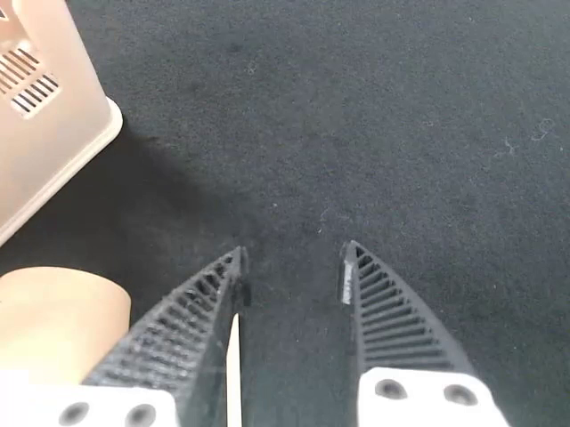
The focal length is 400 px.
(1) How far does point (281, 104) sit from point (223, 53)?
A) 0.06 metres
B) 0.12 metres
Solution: A)
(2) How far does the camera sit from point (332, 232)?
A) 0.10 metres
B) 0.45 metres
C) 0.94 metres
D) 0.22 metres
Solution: D)
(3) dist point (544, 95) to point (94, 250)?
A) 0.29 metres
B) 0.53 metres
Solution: A)
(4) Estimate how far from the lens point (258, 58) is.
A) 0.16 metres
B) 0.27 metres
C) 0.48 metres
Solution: B)
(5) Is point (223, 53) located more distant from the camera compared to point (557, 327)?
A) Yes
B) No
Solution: A)
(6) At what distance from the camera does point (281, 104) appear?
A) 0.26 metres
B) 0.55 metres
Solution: A)
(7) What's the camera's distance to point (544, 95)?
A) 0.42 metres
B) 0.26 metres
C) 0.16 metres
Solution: B)
